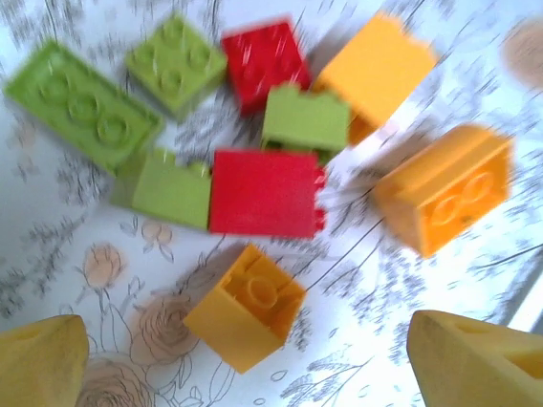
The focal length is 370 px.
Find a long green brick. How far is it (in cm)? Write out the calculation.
Pixel: (82, 105)
Endpoints: (61, 137), (105, 78)
Size in the image = √((105 - 61)² + (137 - 78)²) = 74 px
Real size ≈ 3.2 cm
Depth = focal length · real size / size in the image = 370 · 3.2 / 74 = 16.0 cm
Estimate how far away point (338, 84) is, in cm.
14.4
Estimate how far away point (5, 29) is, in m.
0.17
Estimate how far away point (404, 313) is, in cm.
16.2
